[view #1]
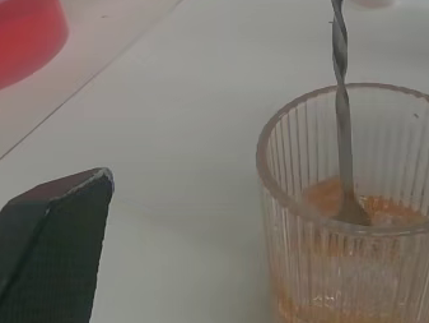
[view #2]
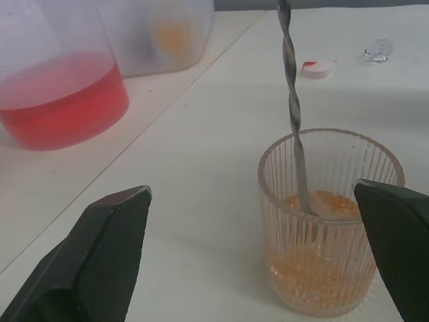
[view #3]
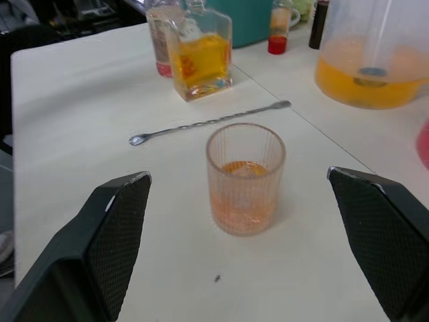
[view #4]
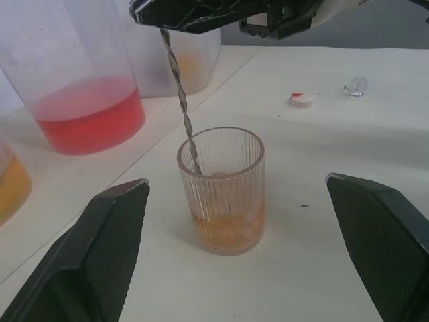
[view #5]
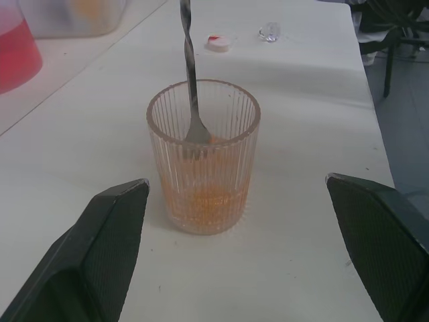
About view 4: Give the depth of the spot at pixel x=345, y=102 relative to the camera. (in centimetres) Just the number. 41.9
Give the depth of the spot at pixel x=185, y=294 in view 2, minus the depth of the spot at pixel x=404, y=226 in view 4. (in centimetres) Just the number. 14.6
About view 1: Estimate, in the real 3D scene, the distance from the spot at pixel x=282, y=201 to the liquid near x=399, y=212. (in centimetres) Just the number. 6.7
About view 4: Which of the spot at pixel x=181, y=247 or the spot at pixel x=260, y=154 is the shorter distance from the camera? spot at pixel x=260, y=154
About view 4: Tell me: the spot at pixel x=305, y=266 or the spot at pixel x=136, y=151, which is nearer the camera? spot at pixel x=305, y=266
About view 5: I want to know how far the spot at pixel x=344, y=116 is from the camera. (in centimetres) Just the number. 30.6
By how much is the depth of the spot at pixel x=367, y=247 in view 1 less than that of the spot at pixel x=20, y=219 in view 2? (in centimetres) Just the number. 16.6
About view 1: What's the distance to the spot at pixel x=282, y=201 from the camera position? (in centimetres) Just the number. 14.6
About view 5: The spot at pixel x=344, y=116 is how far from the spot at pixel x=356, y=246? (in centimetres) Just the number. 26.1
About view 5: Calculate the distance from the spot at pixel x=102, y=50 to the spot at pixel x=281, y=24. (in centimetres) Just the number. 32.7
